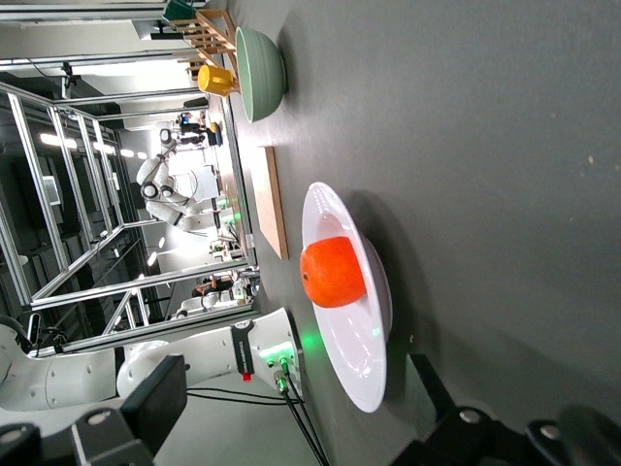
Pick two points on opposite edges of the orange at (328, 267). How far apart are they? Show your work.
Physical size ≈ 6.4 cm
Endpoints: (319, 239), (341, 306)
Size in pixels = √((341 − 319)² + (306 − 239)²) = 71 px
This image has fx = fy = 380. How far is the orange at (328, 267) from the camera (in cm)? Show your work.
Depth = focal length × physical size / size in pixels = 380 × 6.4 / 71 = 34.3 cm
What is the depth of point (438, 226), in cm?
23.3
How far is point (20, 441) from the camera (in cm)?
9.6
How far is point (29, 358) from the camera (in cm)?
77.6
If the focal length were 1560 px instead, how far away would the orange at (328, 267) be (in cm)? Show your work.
Depth = focal length × physical size / size in pixels = 1560 × 6.4 / 71 = 140.6 cm
